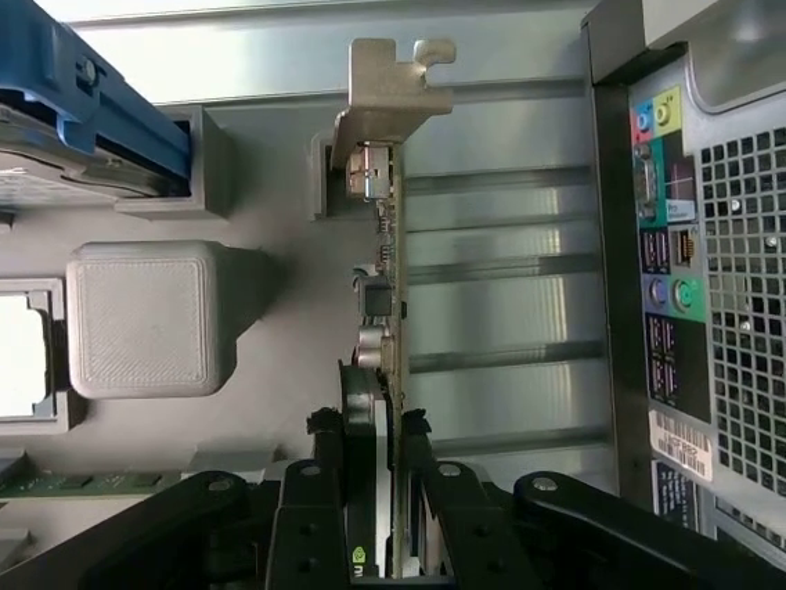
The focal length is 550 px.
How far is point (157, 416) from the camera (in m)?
0.237
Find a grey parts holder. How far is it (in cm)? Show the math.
Pixel: (159, 309)
Opposite edges: (171, 241), (174, 396)
Size in the image = √((174 − 171)² + (396 − 241)²) = 155 px
Actual size ≈ 2.8 cm
Depth = focal length × actual size ÷ size in the image = 550 × 2.8 ÷ 155 = 9.9 cm
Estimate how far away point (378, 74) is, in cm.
12.0
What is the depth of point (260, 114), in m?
0.237
